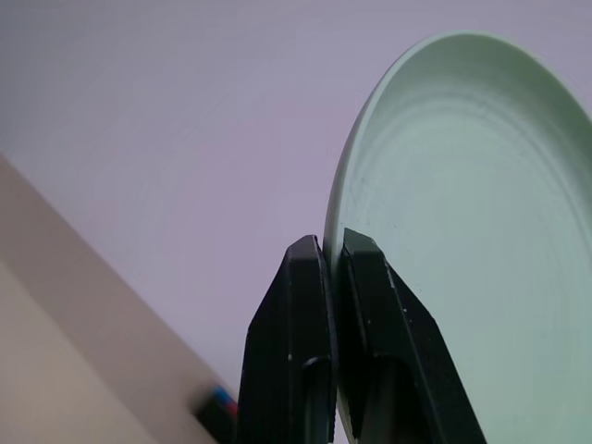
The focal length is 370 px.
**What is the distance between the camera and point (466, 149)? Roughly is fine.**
It's roughly 6in from the lens.

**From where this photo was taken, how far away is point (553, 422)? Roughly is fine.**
Maybe 6in.

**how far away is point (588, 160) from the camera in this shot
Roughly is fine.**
The camera is 7in from point (588, 160).

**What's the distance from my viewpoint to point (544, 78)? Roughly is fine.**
Looks like 6in.

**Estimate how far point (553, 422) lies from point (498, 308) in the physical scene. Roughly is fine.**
About 2in, straight-line.

